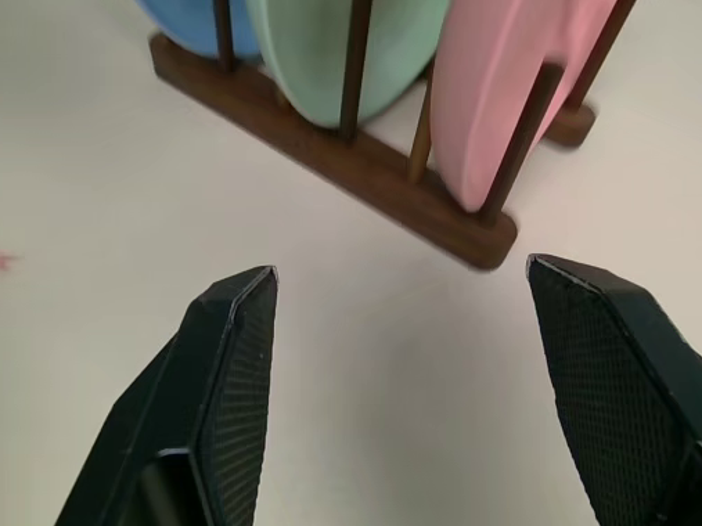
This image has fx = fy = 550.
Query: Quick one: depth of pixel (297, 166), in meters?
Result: 0.274 m
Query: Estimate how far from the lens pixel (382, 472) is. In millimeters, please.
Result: 184 mm
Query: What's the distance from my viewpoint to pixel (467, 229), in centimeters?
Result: 23.6 cm
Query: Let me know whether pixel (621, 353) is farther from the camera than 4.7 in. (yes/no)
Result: No
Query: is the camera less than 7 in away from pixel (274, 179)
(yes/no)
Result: No
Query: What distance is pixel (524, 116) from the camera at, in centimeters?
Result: 18.8 cm
